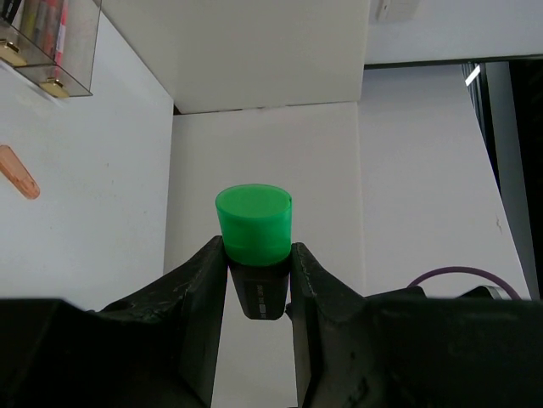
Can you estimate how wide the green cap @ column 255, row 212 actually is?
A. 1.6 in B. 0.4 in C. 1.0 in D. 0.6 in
C

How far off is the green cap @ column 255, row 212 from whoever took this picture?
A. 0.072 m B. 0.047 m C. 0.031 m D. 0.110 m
D

